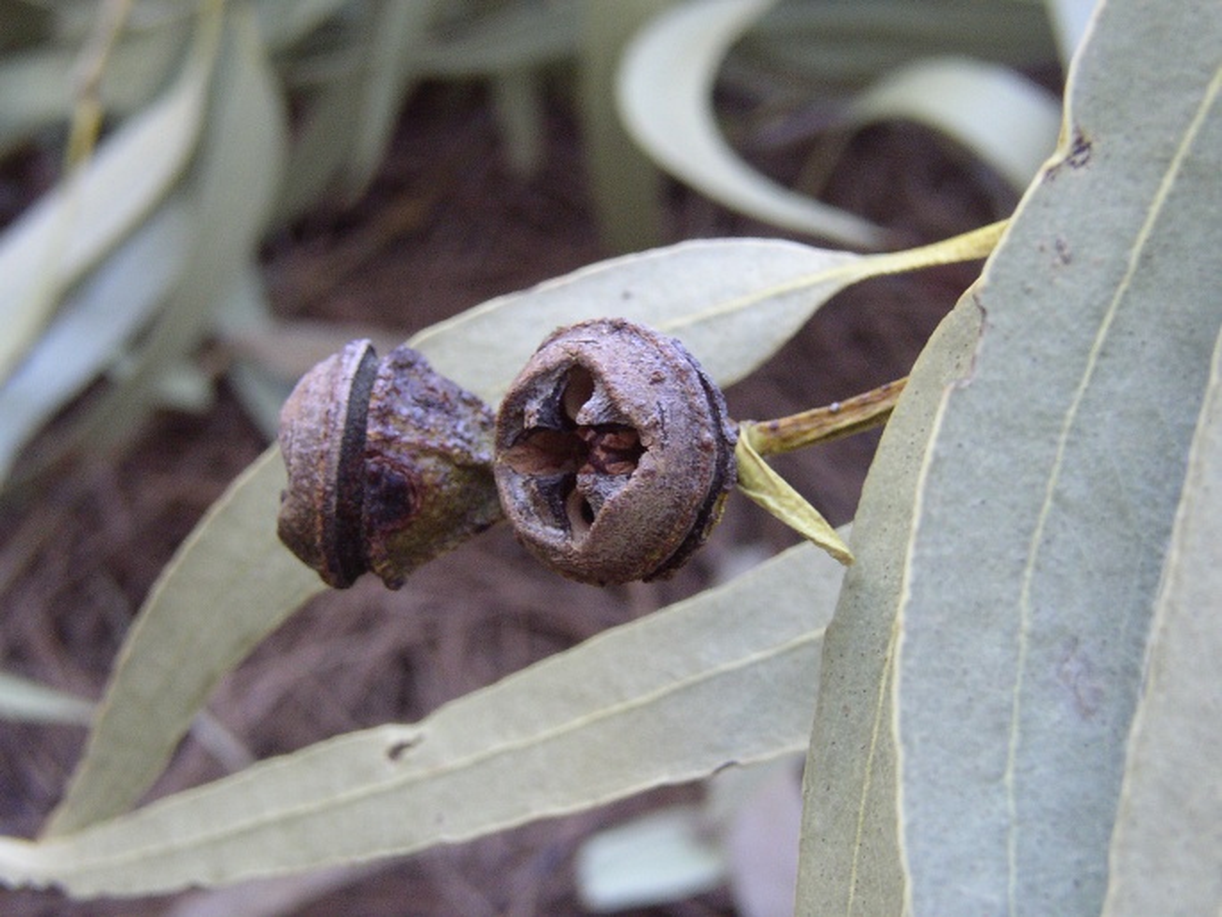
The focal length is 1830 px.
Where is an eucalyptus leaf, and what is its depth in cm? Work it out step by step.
Location: (475, 363)
Opposite edges: (54, 826), (996, 227)
Span in pixels = √((996 − 54)² + (826 − 227)²) = 1116 px
Real span ≈ 10.2 cm
Distance = focal length × real span / span in pixels = 1830 × 10.2 / 1116 = 16.7 cm
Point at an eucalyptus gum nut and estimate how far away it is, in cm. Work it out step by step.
Location: (612, 454)
Opposite edges: (605, 320), (621, 582)
Span in pixels = √((621 − 605)² + (582 − 320)²) = 262 px
Real span ≈ 1.9 cm
Distance = focal length × real span / span in pixels = 1830 × 1.9 / 262 = 13.3 cm
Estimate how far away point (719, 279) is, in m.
0.165
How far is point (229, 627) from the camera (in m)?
0.176
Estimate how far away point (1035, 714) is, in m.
0.128
